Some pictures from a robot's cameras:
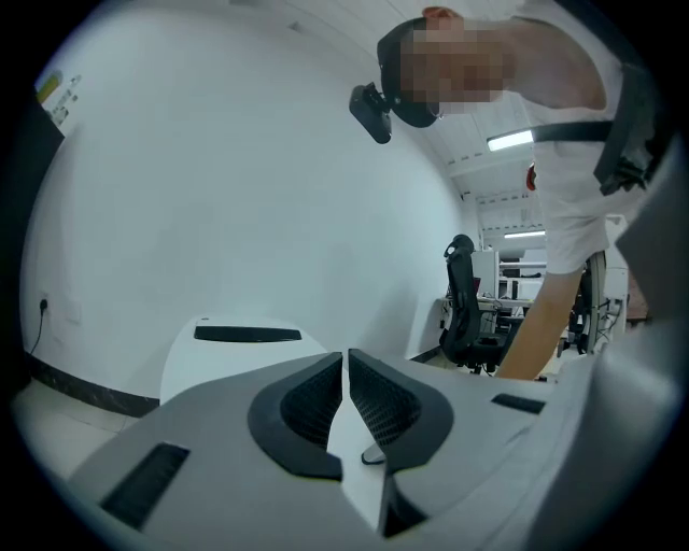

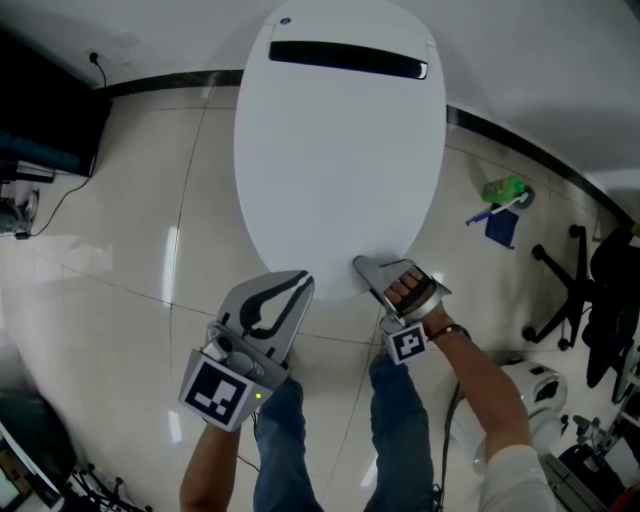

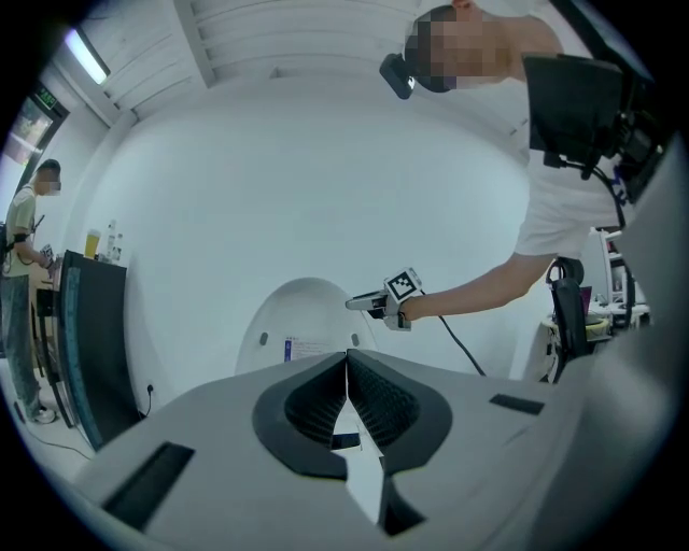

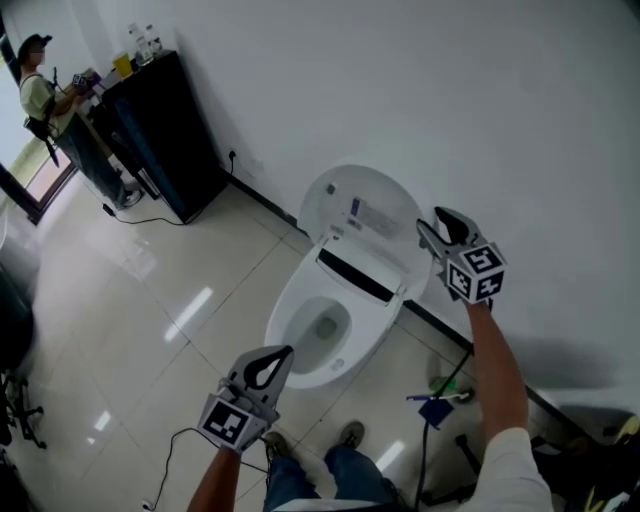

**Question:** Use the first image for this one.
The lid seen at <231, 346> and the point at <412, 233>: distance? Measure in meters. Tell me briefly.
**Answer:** Estimated: 1.40 m.

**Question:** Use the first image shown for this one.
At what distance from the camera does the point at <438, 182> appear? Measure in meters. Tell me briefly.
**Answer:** About 1.83 m from the camera.

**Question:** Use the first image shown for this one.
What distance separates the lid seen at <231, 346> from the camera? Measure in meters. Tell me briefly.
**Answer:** Roughly 0.33 m from the viewpoint.

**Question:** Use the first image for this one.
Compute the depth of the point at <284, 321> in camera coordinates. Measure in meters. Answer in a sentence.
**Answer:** It's roughly 0.66 m from the lens.

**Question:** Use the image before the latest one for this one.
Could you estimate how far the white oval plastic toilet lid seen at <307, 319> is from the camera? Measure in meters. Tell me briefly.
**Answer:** 0.54 m.

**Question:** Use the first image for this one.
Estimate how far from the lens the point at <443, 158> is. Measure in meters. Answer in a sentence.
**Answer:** It's 2.04 m away.

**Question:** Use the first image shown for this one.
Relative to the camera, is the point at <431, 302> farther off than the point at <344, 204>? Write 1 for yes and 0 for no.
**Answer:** 1

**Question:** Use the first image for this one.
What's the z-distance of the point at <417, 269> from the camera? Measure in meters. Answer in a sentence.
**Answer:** It's 1.35 m away.

